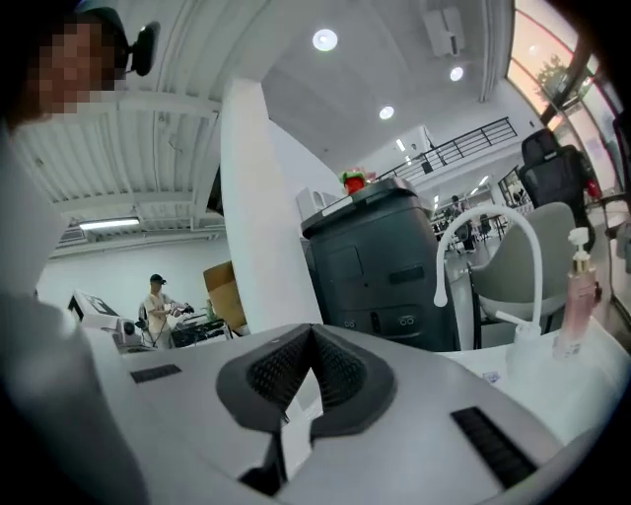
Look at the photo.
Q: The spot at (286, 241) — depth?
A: Looks like 0.622 meters.
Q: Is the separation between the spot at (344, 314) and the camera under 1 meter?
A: yes
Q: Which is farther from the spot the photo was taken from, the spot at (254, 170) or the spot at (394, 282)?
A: The spot at (254, 170) is more distant.
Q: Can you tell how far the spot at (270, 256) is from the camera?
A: The depth is 0.563 meters.
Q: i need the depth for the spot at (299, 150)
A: 2.591 meters, roughly.
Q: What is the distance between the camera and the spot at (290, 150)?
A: The camera is 2.409 meters from the spot at (290, 150).
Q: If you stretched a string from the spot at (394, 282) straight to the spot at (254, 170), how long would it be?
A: approx 0.745 meters
